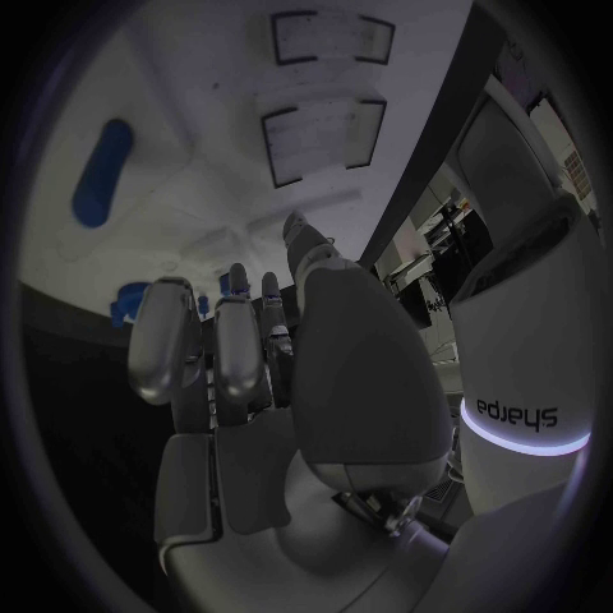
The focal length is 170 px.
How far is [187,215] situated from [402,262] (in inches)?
53.55

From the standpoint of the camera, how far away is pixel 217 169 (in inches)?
3.32

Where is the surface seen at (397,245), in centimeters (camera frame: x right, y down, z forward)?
(71.4, -35.9, 113.8)

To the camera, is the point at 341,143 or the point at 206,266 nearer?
the point at 341,143

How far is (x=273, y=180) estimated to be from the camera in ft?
0.300

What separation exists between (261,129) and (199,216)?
6.6 cm

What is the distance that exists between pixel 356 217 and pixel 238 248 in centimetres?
13.3

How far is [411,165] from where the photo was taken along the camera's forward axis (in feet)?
0.434

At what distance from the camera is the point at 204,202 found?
99 millimetres

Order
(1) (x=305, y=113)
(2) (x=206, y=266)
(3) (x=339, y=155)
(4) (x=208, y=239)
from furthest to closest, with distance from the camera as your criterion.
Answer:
(2) (x=206, y=266) > (4) (x=208, y=239) > (3) (x=339, y=155) > (1) (x=305, y=113)

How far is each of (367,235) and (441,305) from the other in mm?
3303

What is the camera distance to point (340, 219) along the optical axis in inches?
6.79

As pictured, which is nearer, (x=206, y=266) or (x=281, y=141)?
(x=281, y=141)

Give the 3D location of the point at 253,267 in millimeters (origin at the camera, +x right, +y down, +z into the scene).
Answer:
(-56, -36, 195)

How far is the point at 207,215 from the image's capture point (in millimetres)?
109

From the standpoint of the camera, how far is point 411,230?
1.215 metres

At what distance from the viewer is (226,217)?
121 millimetres

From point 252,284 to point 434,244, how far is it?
2686mm

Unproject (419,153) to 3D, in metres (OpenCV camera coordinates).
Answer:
(0.115, -0.120, 0.120)

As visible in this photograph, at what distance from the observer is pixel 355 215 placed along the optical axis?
178 mm

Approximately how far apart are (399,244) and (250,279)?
1268mm

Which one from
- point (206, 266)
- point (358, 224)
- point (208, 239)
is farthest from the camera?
point (358, 224)

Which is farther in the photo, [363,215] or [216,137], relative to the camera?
[363,215]
